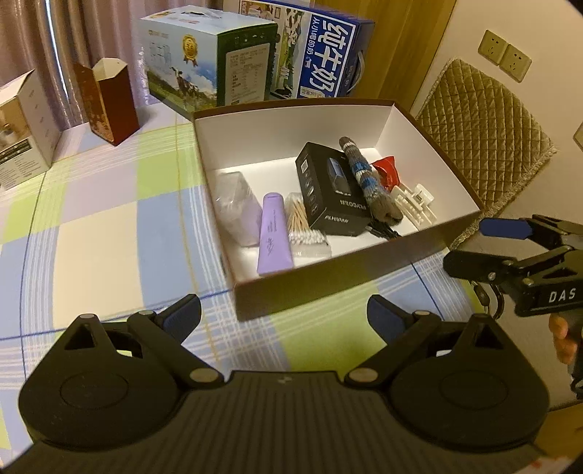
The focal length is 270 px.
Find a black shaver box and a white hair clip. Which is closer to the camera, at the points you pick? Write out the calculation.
Black shaver box: at (330, 193), depth ≈ 34.2 cm
White hair clip: at (415, 202), depth ≈ 37.9 cm
Compare the depths: 34.2 < 37.9
Closer to the camera: black shaver box
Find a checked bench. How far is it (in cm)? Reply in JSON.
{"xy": [109, 219], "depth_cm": 34.6}
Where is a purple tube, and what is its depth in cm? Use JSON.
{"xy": [273, 233], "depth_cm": 33.5}
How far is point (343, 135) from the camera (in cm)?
44.6
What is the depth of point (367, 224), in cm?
36.1
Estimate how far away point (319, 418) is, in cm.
4.7
